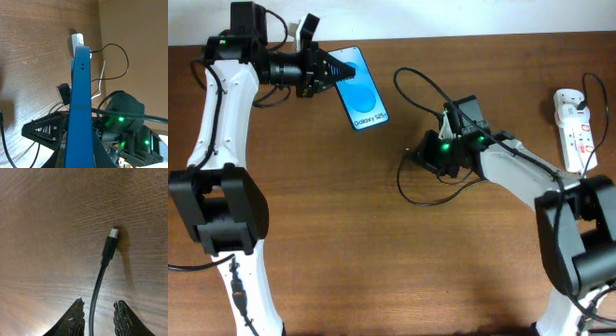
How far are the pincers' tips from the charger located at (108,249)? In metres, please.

0.049 m

